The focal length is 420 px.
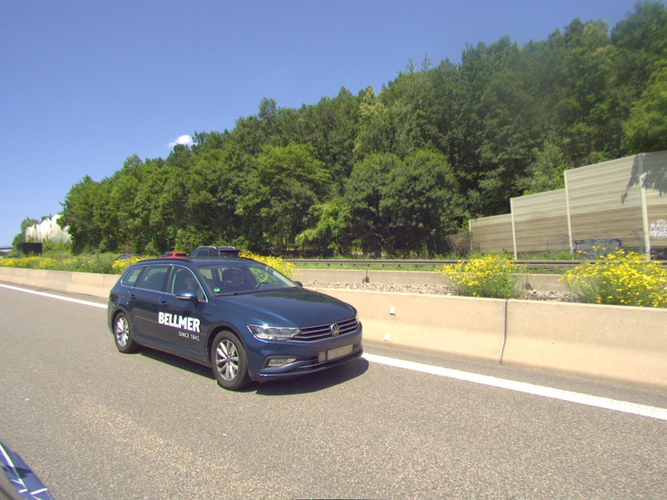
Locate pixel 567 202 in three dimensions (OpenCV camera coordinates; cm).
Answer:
(1383, -276, 2454)

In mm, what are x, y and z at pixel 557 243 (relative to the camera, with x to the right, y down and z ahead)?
(13648, -367, 25224)

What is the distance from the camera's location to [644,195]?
2077cm

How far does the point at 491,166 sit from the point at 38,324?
4464cm

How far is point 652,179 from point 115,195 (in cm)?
7020

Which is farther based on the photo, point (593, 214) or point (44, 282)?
point (593, 214)

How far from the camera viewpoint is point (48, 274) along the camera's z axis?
19.3 meters

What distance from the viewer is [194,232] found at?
172ft

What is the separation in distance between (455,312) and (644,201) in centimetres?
2059

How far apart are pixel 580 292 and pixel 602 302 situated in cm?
113

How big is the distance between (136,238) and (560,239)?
62.7 meters

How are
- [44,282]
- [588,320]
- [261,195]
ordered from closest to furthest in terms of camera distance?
[588,320]
[44,282]
[261,195]

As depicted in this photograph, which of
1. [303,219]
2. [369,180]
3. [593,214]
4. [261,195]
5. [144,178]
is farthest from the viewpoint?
[144,178]

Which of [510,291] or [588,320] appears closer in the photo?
[588,320]

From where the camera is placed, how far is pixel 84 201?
78559 millimetres

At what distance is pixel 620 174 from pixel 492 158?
20.0m

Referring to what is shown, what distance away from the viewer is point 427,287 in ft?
27.0

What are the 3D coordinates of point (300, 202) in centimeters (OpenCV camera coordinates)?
(-315, -444, 4025)

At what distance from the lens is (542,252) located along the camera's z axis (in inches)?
1034

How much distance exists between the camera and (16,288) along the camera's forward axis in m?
20.4

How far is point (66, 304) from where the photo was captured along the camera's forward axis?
13.4m

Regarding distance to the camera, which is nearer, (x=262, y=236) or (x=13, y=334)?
(x=13, y=334)

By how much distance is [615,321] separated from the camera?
4.71 meters
